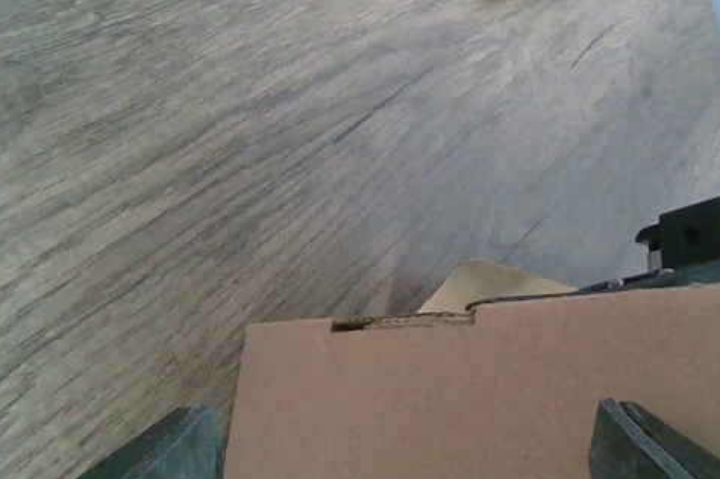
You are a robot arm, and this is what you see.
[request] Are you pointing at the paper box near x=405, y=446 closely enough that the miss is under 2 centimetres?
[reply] no
